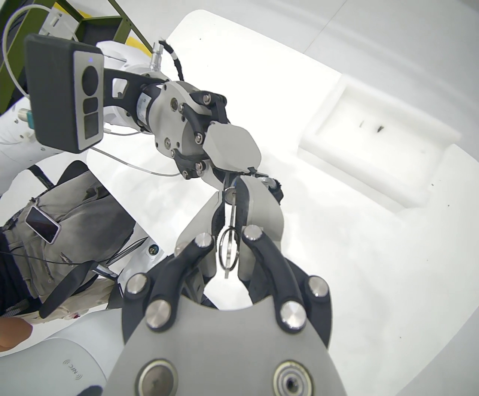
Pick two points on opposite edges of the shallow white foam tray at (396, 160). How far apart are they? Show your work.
Actual size ≈ 17.0 cm
Edges: (358, 179), (401, 101)
Size in pixels = √((401 - 358)² + (179 - 101)²) = 89 px
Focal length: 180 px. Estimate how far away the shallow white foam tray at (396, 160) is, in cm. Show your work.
Depth = focal length × actual size / size in pixels = 180 × 17.0 / 89 = 34.4 cm
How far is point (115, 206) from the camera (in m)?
0.60
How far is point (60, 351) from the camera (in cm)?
26.2
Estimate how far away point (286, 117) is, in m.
0.42
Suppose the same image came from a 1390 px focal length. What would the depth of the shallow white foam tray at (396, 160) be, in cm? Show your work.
Depth = focal length × actual size / size in pixels = 1390 × 17.0 / 89 = 265.5 cm
